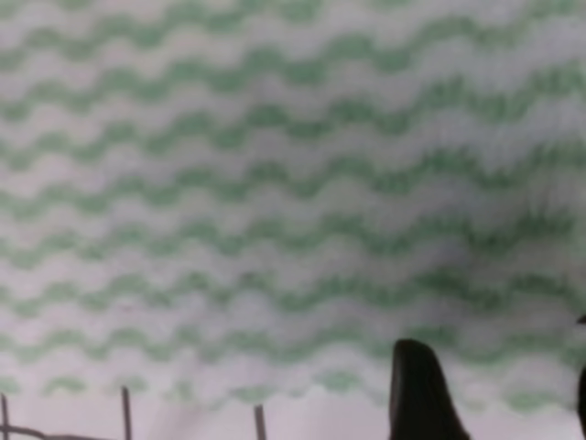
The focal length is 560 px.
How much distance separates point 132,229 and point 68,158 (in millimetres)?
27

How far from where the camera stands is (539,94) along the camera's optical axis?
0.400ft

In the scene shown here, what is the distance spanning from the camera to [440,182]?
5.05 inches

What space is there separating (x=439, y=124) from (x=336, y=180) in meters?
0.027

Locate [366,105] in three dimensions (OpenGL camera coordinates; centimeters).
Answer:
(2.0, 3.1, -13.2)

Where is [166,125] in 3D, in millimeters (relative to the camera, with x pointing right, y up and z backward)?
(-31, 29, -146)

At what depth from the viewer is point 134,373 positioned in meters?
0.154

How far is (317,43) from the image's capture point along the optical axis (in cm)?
13.4

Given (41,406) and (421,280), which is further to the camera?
(41,406)

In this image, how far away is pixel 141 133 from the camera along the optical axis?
14.9cm

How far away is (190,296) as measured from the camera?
0.147 m

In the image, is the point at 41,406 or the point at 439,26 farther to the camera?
the point at 41,406

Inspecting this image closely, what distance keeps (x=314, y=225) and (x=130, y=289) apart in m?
0.054

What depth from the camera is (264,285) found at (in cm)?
14.2

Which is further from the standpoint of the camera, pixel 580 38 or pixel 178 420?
pixel 178 420

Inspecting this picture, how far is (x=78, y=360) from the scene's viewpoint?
158mm

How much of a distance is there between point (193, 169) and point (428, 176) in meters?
0.059

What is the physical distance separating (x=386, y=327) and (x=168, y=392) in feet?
0.204

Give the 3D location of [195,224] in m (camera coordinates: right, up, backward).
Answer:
(-0.023, 0.003, -0.146)

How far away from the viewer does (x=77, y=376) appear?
0.159 meters

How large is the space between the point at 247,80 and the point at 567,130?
74 mm
